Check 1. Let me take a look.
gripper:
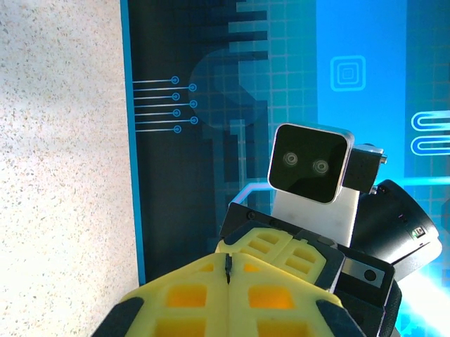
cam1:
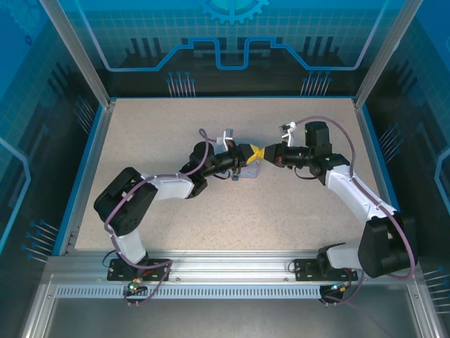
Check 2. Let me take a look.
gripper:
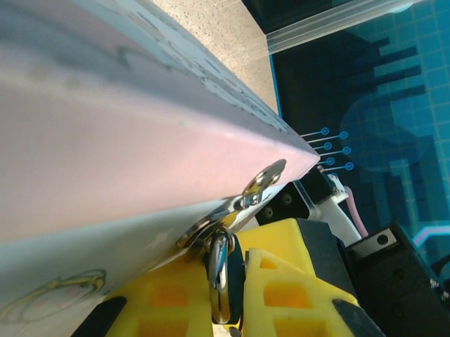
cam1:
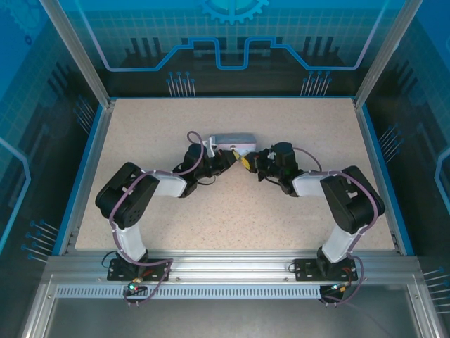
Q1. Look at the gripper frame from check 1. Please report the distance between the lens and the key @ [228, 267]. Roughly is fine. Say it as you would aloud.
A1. seventy-eight millimetres

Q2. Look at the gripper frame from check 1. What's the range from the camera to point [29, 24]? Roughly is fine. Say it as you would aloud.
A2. two hundred ninety-four millimetres

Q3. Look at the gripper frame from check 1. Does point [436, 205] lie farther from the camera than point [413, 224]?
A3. yes

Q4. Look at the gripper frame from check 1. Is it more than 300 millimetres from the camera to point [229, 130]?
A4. yes

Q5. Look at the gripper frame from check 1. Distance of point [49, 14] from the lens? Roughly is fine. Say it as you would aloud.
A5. three hundred twenty-six millimetres

